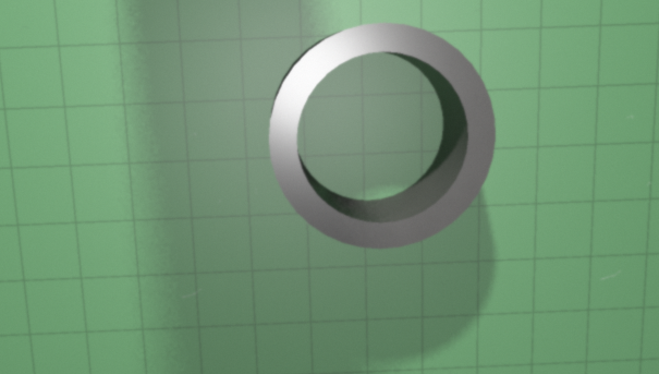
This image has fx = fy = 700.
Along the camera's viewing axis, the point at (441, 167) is thirty-four centimetres out.
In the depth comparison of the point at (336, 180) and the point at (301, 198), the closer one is the point at (301, 198).
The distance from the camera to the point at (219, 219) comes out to thirty-six centimetres.
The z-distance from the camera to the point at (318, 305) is thirty-seven centimetres.
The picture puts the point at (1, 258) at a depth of thirty-five centimetres.
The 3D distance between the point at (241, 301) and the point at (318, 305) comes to four centimetres.
